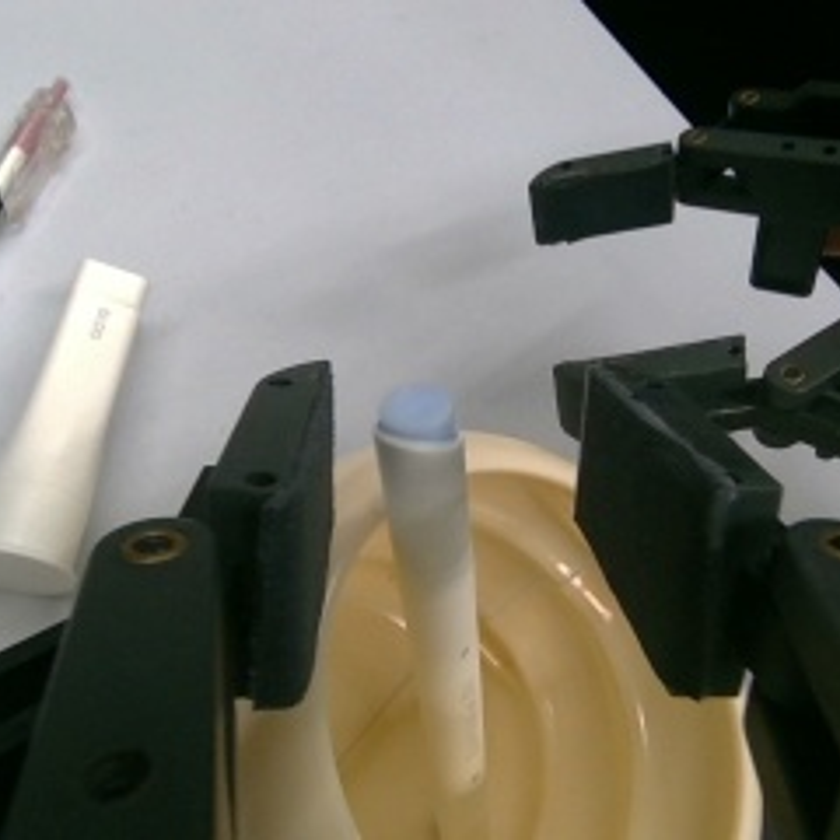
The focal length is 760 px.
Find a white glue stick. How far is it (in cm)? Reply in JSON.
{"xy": [15, 554], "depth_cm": 16.5}
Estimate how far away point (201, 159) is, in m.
0.271
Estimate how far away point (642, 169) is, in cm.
20.9
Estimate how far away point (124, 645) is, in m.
0.061
